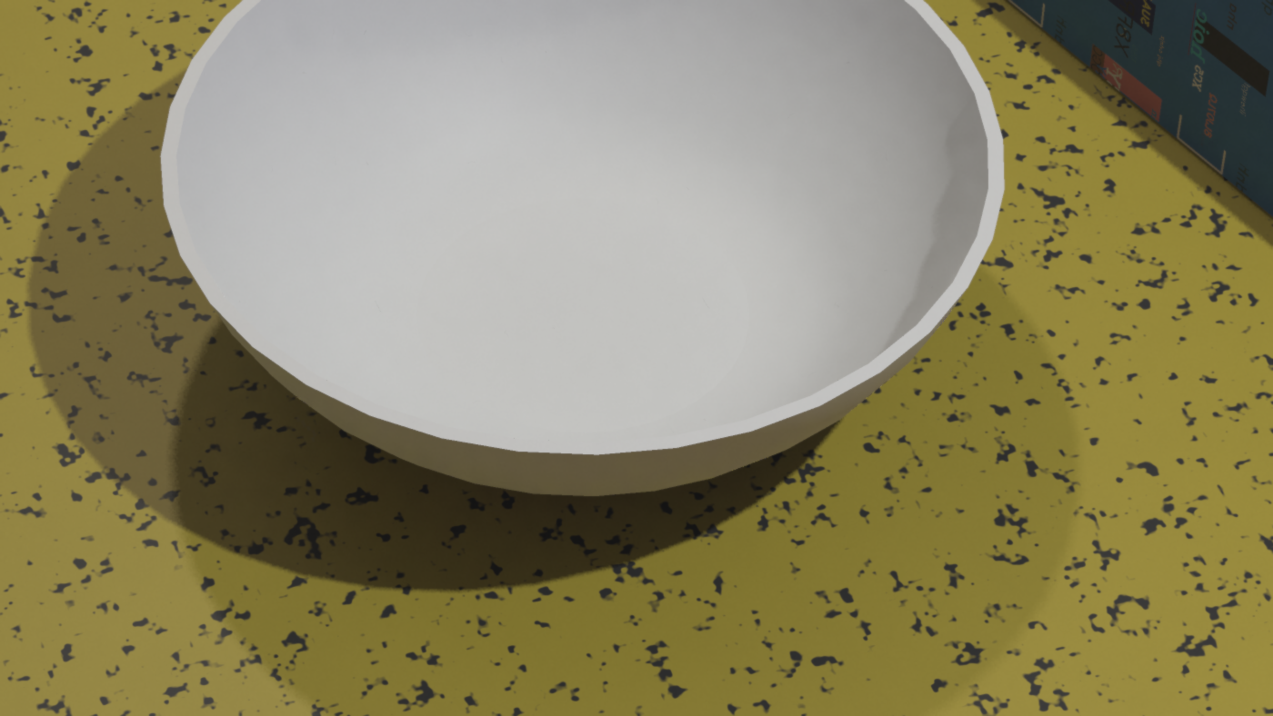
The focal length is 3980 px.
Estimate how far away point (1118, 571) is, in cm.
75.5
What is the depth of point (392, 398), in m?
0.775
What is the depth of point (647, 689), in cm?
73.3
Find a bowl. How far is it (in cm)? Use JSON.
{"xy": [583, 221], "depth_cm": 81.5}
